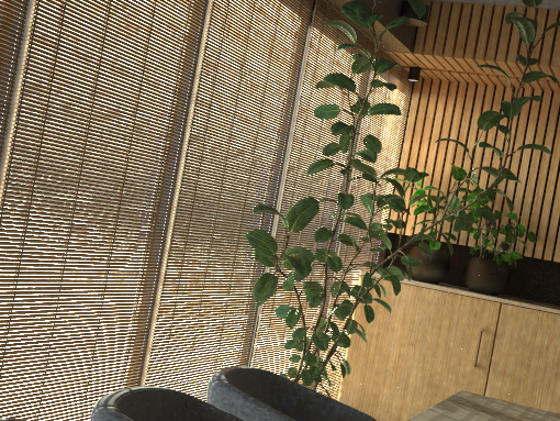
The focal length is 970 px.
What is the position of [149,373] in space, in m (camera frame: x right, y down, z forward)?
(-0.68, 0.85, 5.03)

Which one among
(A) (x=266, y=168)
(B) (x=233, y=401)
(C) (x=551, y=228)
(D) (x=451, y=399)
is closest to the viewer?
(B) (x=233, y=401)

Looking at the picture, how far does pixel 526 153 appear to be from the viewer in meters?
8.62

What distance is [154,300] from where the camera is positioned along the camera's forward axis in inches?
194

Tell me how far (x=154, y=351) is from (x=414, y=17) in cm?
355

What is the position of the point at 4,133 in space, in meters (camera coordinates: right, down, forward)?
(-1.03, -0.29, 3.58)

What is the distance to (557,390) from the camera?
25.7 ft

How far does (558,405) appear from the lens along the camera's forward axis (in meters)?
7.81

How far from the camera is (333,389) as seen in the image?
824 cm

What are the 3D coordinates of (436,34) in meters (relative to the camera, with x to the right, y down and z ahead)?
(1.23, -1.39, 7.85)

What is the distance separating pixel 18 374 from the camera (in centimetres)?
391

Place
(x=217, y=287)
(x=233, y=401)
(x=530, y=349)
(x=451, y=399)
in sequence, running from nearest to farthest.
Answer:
(x=233, y=401) < (x=451, y=399) < (x=217, y=287) < (x=530, y=349)

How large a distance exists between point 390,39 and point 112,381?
3855 millimetres

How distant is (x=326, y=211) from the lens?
24.0ft

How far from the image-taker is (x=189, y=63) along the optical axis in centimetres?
488

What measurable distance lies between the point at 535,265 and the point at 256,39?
165 inches

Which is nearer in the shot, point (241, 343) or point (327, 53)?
point (241, 343)

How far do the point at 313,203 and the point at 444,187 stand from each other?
322cm

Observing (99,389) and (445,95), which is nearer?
(99,389)

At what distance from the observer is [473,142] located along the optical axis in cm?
878

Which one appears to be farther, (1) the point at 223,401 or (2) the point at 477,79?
(2) the point at 477,79

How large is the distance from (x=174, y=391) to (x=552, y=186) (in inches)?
227

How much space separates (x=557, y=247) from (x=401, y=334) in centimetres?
152
